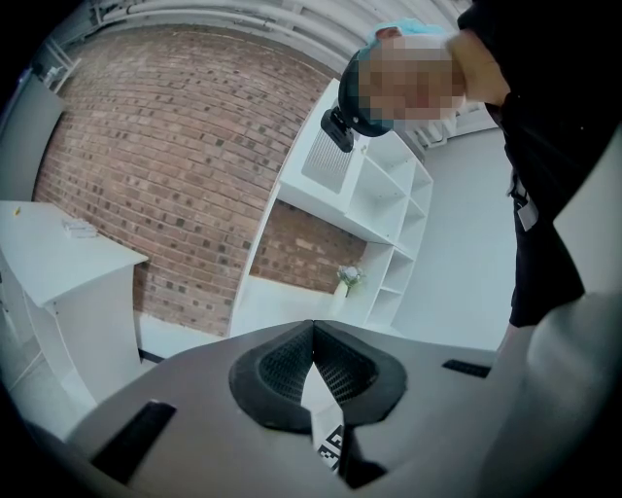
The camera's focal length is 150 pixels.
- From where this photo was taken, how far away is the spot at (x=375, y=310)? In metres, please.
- 0.994 metres
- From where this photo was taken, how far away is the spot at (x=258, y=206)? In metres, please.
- 0.743 metres
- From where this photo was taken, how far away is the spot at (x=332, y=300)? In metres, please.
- 0.857 metres
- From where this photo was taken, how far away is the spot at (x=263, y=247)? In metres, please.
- 0.780 metres
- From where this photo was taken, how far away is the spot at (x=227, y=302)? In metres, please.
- 0.740 metres
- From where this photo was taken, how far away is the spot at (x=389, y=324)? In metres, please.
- 0.881 metres
